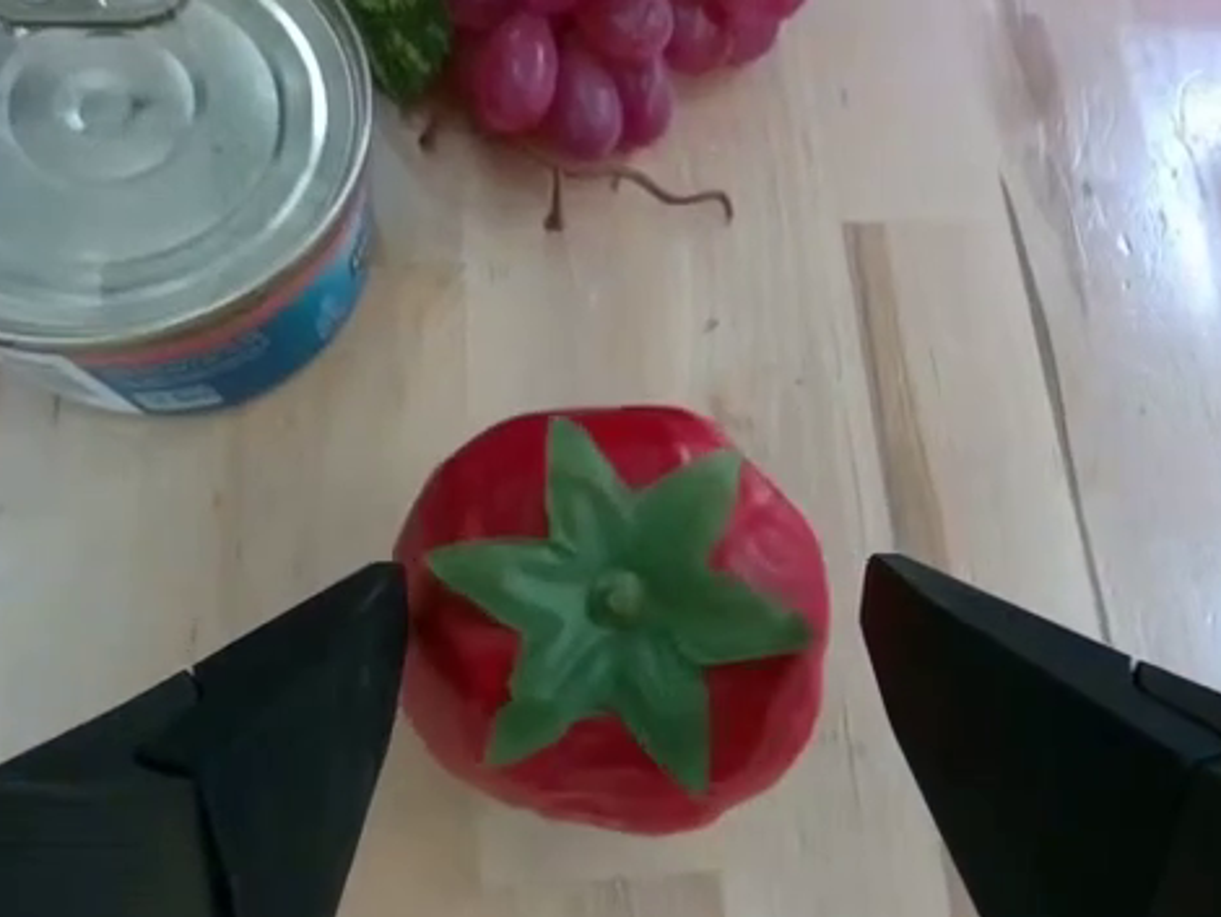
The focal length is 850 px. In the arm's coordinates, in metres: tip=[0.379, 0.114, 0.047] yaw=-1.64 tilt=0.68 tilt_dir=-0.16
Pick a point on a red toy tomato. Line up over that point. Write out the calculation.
Red toy tomato: at (619, 624)
Spot straight below the gripper: (656, 604)
Error right in the picture: about -0.006 m
Error up in the picture: about -0.003 m
Picture right, in the arm's axes = (cos(yaw), sin(yaw)) = (cos(-1.64), sin(-1.64)) = (-0.069, -0.998)
Picture up, in the arm's axes = (-sin(yaw), cos(yaw)) = (0.998, -0.069)
Move = error right * picture right + error up * picture up = -0.006 * (-0.069, -0.998) + (-0.003) * (0.998, -0.069) = (-0.003, 0.006) m
Goal = tip + move = (0.379, 0.114) + (-0.003, 0.006) = (0.376, 0.120) m
Length of the move = sqrt((-0.003)^2 + 0.006^2) = 0.007 m
Lined up to begin with (within 0.02 m)? 0.007 < 0.02, so yes
